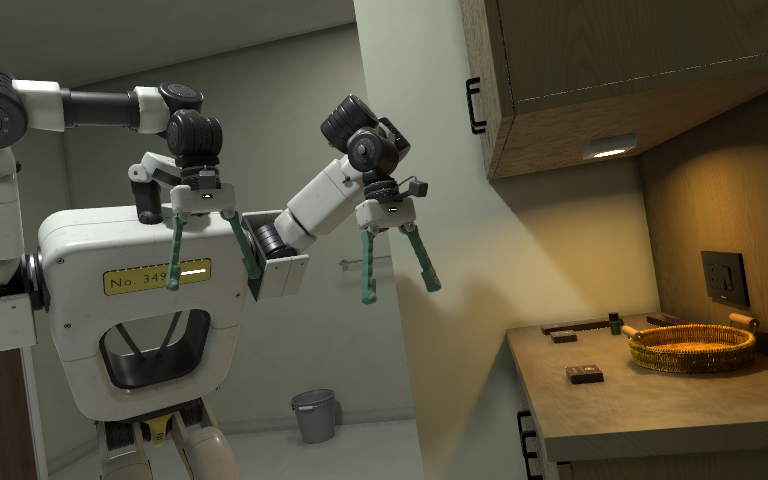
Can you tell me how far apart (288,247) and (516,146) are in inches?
23.87

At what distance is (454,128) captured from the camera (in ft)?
4.779

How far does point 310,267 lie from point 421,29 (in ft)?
7.054

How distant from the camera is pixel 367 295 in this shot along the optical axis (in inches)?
32.06

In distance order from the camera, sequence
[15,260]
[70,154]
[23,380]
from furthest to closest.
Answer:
1. [70,154]
2. [23,380]
3. [15,260]

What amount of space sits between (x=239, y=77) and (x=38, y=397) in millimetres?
2479

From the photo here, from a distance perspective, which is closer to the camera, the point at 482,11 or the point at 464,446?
the point at 482,11

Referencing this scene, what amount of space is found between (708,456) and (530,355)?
0.478 metres

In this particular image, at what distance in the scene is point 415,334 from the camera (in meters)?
1.483

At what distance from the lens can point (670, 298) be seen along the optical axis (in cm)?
128.0

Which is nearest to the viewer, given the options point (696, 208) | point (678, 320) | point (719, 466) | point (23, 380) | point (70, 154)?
point (719, 466)

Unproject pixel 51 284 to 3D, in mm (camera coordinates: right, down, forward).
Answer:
(-631, 84, 942)

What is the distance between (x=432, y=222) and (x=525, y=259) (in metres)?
0.287

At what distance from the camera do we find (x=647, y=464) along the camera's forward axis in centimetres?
64.8

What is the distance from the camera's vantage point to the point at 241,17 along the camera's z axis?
9.911 feet

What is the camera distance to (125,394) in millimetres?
1171

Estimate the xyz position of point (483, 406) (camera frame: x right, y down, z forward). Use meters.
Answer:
(0.291, 0.486, 1.450)

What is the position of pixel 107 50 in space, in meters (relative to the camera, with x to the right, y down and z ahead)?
(-1.776, -1.217, 3.187)

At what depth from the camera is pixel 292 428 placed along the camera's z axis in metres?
3.391

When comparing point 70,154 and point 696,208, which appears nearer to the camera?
point 696,208

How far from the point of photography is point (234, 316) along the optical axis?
4.009 ft

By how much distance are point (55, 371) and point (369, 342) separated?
2.131m

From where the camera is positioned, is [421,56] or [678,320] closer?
[678,320]
